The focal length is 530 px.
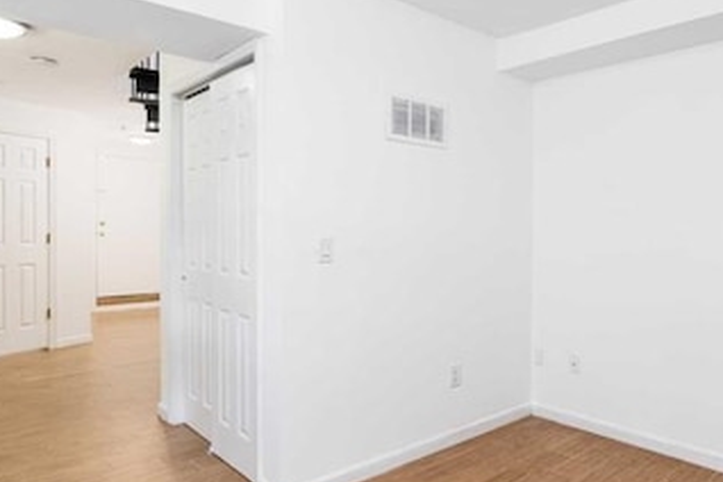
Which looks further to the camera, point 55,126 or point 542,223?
point 55,126

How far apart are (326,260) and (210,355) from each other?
3.70 feet

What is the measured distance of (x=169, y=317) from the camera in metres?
3.95

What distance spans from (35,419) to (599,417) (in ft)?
12.4

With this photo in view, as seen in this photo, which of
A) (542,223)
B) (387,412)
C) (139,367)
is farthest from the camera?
(139,367)

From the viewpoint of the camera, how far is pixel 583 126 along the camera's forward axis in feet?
10.6

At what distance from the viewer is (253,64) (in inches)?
112

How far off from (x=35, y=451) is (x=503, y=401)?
277 cm

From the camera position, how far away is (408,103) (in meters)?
3.00

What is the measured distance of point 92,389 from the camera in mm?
4949

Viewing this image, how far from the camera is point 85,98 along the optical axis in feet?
20.0

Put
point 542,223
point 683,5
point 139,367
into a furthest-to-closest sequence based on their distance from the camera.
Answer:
1. point 139,367
2. point 542,223
3. point 683,5

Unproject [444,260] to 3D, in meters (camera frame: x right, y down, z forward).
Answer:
(0.54, 0.11, 3.17)

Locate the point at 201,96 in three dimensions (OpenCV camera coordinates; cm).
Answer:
(-88, -88, 353)

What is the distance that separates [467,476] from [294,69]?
2239 mm

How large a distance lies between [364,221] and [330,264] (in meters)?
0.30

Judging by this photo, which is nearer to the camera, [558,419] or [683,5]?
[683,5]

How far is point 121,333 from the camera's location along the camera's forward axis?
24.2 ft

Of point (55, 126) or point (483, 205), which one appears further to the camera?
point (55, 126)

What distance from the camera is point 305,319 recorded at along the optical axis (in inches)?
107

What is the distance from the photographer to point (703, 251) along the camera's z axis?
2.56 metres

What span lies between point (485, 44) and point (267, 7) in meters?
1.38

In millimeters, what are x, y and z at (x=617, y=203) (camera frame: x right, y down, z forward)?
(1613, -236, 3016)
